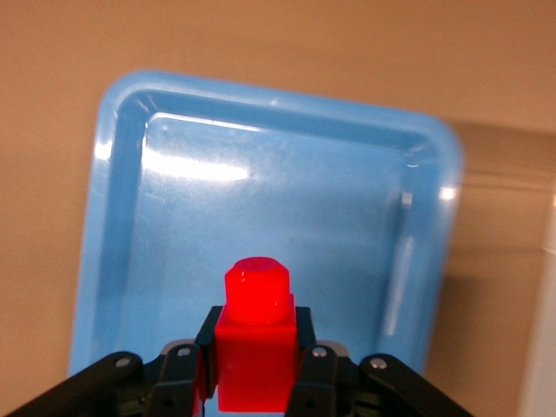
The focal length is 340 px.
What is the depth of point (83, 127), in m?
0.28
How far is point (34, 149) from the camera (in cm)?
27.6
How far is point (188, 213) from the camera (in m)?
0.28
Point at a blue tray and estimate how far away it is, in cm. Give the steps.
Position in the image: (215, 174)
Edges: (86, 219), (443, 260)
Size in pixels = sqrt((443 - 86)^2 + (260 - 219)^2) = 359 px
Physical size: about 27.0 cm
Depth = focal length * physical size / size in pixels = 340 * 27.0 / 359 = 25.6 cm
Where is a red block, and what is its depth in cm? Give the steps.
Position in the image: (255, 326)
Edges: (215, 334), (295, 334)
Size in pixels = 295 - 215 = 80 px
Physical size: about 2.9 cm
Depth = focal length * physical size / size in pixels = 340 * 2.9 / 80 = 12.3 cm
